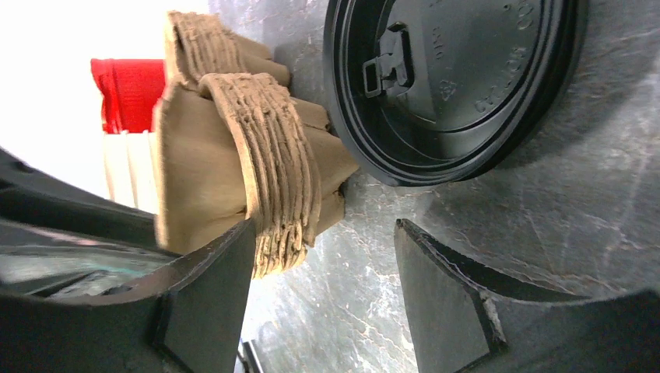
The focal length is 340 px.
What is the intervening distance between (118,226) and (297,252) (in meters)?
0.080

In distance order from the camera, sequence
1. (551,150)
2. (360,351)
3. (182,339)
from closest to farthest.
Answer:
(182,339)
(551,150)
(360,351)

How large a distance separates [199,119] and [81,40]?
529 millimetres

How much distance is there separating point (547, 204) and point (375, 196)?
92mm

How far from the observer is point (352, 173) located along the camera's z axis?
7.99 inches

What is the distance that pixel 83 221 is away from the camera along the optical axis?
0.139 meters

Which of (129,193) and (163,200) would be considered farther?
(129,193)

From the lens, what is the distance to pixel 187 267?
90 millimetres

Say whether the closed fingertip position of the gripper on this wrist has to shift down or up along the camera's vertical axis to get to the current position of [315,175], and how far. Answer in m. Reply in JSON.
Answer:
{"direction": "up", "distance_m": 0.022}

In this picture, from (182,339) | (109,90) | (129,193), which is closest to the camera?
(182,339)

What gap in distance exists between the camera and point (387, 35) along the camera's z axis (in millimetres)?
127

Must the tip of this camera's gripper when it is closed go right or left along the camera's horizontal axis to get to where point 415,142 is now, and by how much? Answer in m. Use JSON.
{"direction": "right", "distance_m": 0.036}

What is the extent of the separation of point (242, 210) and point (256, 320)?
16.83 inches

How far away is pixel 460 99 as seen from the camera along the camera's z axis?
10.6cm

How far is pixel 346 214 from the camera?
0.217 m

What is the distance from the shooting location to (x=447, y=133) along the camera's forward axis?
114 mm

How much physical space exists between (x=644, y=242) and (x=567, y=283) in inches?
0.96

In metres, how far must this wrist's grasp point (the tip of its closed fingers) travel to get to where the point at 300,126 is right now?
0.045

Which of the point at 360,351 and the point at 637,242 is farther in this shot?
the point at 360,351

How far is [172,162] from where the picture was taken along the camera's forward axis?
0.429 ft

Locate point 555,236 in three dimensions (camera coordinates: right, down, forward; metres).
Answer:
(0.070, 0.015, 0.102)

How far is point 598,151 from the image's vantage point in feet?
0.292

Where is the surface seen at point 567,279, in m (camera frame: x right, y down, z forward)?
(0.073, 0.028, 0.101)

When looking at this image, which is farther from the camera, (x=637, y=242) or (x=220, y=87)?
(x=220, y=87)

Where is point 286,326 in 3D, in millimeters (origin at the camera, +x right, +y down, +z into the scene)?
(-47, 157, 377)

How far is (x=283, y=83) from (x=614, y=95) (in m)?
0.209

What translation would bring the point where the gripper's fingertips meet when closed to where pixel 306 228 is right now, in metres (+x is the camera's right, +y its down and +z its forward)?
(-0.009, 0.002, 0.010)
